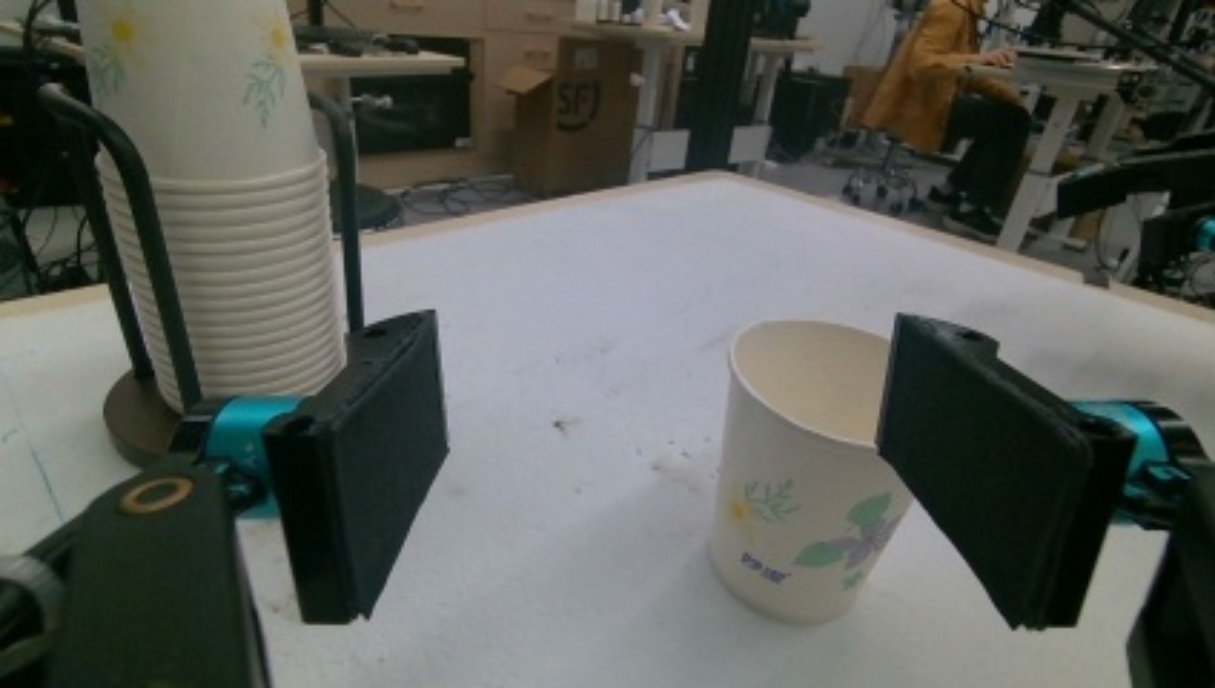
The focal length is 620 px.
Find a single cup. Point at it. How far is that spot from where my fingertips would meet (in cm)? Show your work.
Where the fingertips would meet: at (660, 384), depth ≈ 11.4 cm
Single cup: at (800, 485), depth ≈ 17.4 cm
Ahead = object depth - fingertip depth = 17.4 - 11.4 = 6.0 cm
Right of the fingertips ≈ 4.5 cm
Down from the fingertips ≈ 3.2 cm
Straight-line distance = √(ahead² + right² + down²) = √(6.0² + 4.5² + 3.2²) = 8.2 cm
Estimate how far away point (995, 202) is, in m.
2.872
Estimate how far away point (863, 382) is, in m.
0.210
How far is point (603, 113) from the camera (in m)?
2.716
